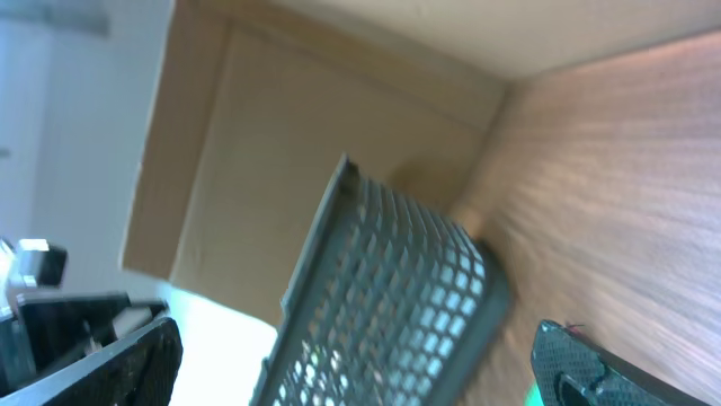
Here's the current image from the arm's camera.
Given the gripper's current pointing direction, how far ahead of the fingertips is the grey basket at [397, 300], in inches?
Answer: Approx. 12 inches.
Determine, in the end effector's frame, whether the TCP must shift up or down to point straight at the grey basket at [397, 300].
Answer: It's down in the gripper's frame.
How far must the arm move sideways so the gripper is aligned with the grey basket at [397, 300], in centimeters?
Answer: Looks like 5 centimeters right.
